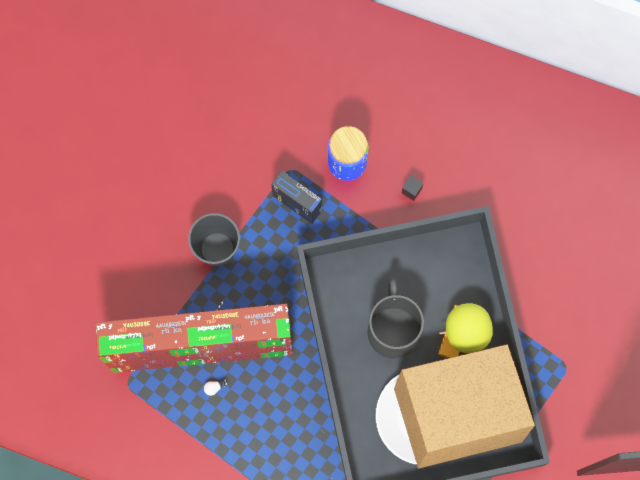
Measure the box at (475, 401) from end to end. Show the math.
Actual size ≈ 18.1 cm
Opposite edges: (403, 420), (522, 390)
Size in pixels = sqrt((522 - 403)^2 + (420 - 390)^2) = 123 px
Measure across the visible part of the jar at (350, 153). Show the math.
Actual size ≈ 5.9 cm
Opposite edges: (328, 153), (367, 153)
Size in pixels = 367 - 328 = 39 px
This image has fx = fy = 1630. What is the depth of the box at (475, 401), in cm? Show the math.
Distance from the camera = focal length * actual size / size in pixels = 1630 * 18.1 / 123 = 239.9 cm
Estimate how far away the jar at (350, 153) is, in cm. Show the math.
Distance from the camera = focal length * actual size / size in pixels = 1630 * 5.9 / 39 = 246.6 cm
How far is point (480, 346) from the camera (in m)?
2.451
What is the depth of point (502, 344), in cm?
252.6
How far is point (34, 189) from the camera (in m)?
2.581
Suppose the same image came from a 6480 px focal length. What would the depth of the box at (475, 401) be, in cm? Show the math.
Distance from the camera = focal length * actual size / size in pixels = 6480 * 18.1 / 123 = 953.6 cm
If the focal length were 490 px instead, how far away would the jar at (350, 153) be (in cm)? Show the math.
Distance from the camera = focal length * actual size / size in pixels = 490 * 5.9 / 39 = 74.1 cm
